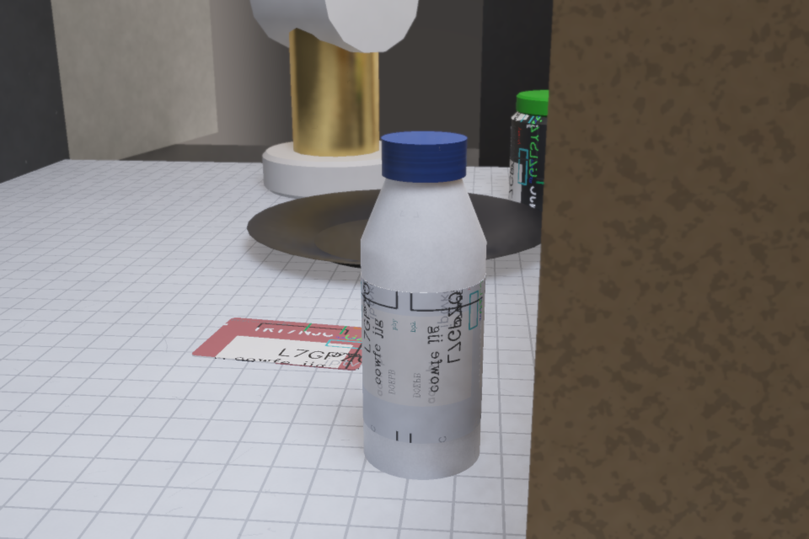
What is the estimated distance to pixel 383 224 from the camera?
29.1 centimetres

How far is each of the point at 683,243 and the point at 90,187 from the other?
741 millimetres

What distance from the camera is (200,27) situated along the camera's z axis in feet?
17.335

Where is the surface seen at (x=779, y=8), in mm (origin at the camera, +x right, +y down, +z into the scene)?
(60, -41, 134)

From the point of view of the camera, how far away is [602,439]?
6.38 inches

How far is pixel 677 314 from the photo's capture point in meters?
0.152

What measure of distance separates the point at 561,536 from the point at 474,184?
26.04 inches

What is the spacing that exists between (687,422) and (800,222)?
0.042m

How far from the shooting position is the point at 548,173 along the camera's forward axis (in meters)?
0.149

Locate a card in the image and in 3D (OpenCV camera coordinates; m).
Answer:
(286, 344), at (-0.060, 0.038, 0.431)

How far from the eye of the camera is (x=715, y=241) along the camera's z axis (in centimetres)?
14.7

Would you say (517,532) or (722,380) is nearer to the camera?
(722,380)

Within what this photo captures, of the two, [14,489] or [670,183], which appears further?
[14,489]

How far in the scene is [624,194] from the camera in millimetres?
147

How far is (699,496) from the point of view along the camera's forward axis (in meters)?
0.162

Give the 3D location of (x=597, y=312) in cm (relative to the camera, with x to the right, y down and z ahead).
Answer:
(3.5, 0.8, 15.5)

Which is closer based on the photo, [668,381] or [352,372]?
[668,381]

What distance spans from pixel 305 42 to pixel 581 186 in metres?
0.626
